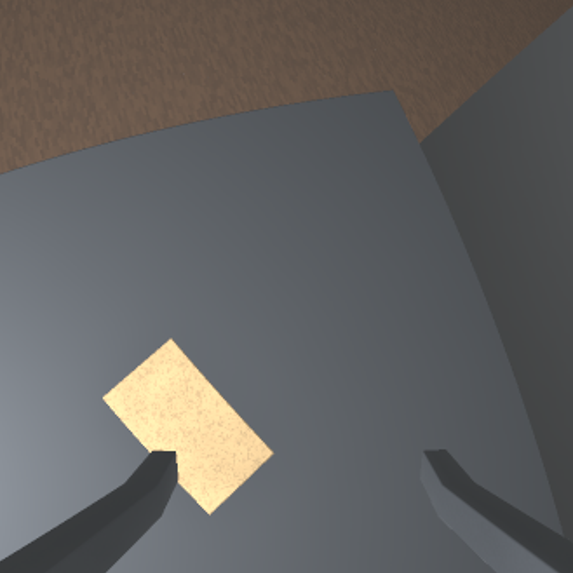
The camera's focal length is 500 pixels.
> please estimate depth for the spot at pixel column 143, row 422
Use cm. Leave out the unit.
33.1
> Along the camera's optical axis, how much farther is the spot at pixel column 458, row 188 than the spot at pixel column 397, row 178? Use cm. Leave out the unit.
22.3
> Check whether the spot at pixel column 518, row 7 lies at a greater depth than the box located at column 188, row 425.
yes
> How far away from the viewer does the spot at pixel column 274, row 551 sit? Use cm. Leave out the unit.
35.2
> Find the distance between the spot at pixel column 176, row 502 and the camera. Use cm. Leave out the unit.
34.2
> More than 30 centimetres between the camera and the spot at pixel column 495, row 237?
yes
